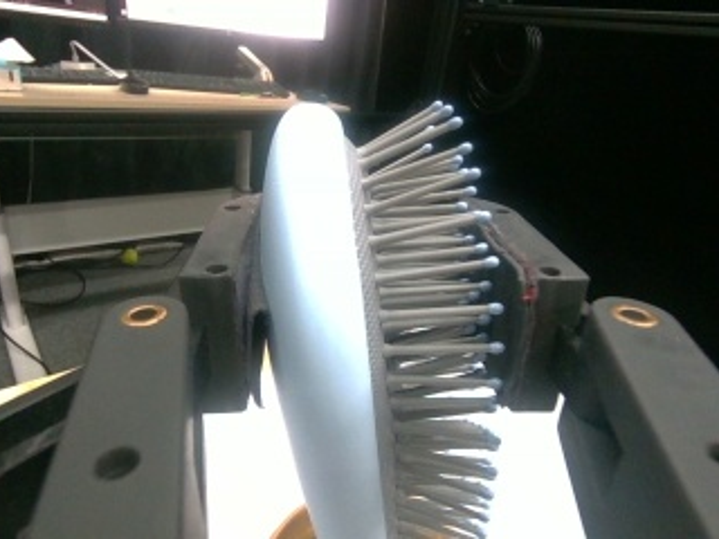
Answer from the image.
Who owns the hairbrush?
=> I can't tell from the photo who owns the hairbrush.
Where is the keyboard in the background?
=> The keyboard is on the desk, below the bright screen.
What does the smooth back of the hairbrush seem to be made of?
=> It seems to be made of plastic.
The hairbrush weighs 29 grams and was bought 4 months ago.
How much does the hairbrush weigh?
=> 29 grams
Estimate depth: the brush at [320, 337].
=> 3.1 inches
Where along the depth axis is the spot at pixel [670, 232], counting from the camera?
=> 42.4 inches
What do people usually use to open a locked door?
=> A key
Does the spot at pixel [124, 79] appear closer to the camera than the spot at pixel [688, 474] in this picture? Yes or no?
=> no
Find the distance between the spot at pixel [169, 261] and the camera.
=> 78.7 inches
